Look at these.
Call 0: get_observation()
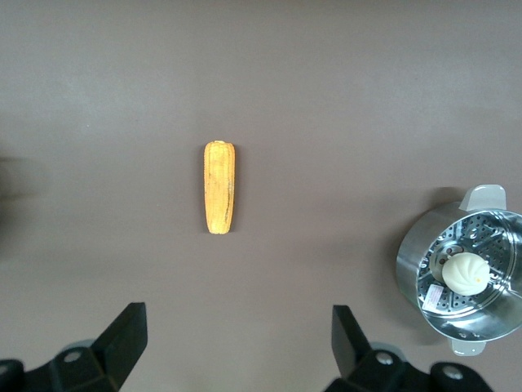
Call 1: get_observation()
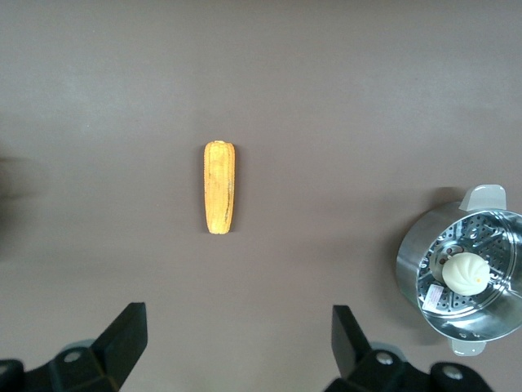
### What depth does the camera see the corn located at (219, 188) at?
The corn located at (219, 188) appears at a camera distance of 51.1 cm.

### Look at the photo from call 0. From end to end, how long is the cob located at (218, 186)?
At its longest, the cob located at (218, 186) measures roughly 15.4 cm.

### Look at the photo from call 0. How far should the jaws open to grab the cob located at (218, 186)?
The physical width of the cob located at (218, 186) comes out to 4.9 cm.

